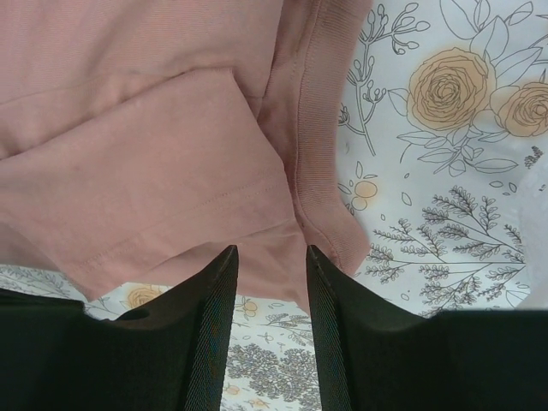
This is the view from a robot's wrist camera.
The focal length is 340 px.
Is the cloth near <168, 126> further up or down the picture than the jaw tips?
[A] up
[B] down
A

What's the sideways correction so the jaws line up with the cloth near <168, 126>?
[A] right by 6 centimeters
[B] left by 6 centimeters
B

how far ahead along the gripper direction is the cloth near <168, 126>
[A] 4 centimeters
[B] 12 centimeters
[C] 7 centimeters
C

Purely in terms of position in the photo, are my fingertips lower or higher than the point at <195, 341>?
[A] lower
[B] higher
B

